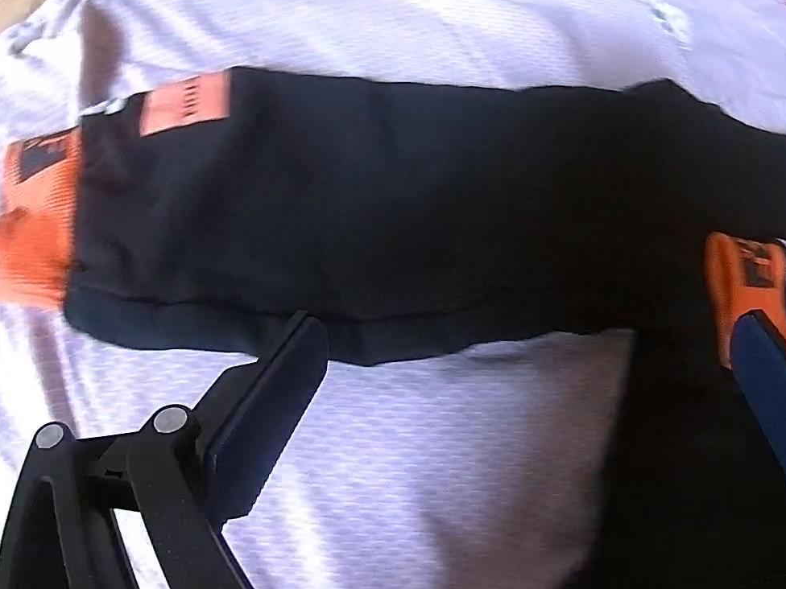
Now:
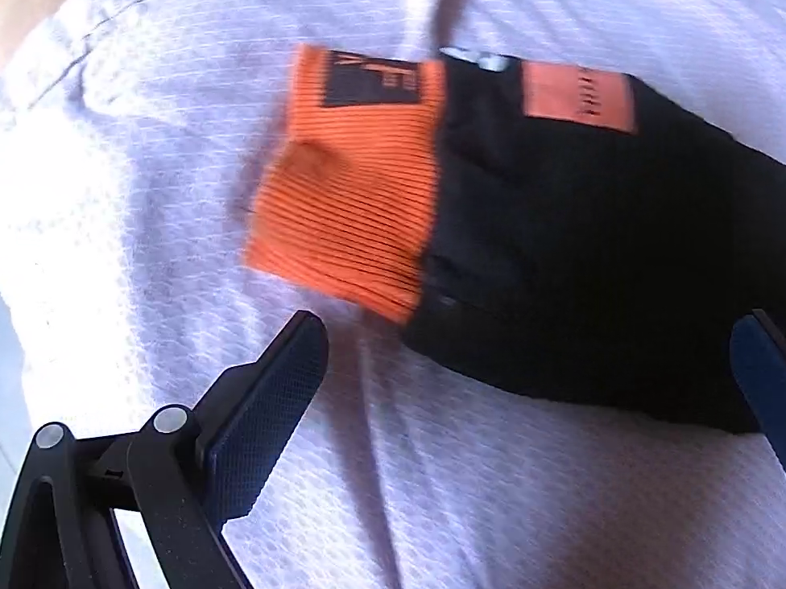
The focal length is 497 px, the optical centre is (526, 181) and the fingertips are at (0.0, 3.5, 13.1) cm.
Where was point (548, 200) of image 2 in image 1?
[153, 196]
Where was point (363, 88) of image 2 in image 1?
[38, 160]
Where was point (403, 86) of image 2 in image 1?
[60, 148]
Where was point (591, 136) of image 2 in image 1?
[190, 132]
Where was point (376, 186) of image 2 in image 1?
[43, 225]
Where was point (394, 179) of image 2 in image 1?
[53, 216]
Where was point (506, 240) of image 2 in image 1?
[114, 237]
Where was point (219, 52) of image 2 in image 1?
out of view
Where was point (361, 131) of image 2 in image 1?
[37, 191]
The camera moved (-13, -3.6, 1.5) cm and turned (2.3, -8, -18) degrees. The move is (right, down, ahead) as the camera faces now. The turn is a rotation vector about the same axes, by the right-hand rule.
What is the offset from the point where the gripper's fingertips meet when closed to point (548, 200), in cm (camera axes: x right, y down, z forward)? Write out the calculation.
Same point in image 1: (153, 196)
Lens distortion: too large to triangulate
Depth by eye ~ 15.8 cm
Right of the camera = (x - centre x) * depth / focal length = (548 - 526) * 15.8 / 497 = 0.7 cm
Down from the camera = (y - centre y) * depth / focal length = (200 - 181) * 15.8 / 497 = 0.6 cm
Offset = (right, down, depth) - fingertips = (0.7, 0.6, 15.8) - (0.0, 3.5, 13.1) = (0.7, -2.9, 2.7) cm
Between the fingers? no
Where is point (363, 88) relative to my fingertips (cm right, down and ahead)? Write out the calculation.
Same point in image 1: (38, 160)
Lens distortion: too large to triangulate
Depth by eye ~ 15.4 cm
Right of the camera ~ -5.3 cm
Down from the camera ~ -3.1 cm
Offset = (right, down, depth) - fingertips = (-5.3, -3.1, 15.4) - (0.0, 3.5, 13.1) = (-5.3, -6.6, 2.3) cm
Between the fingers? no
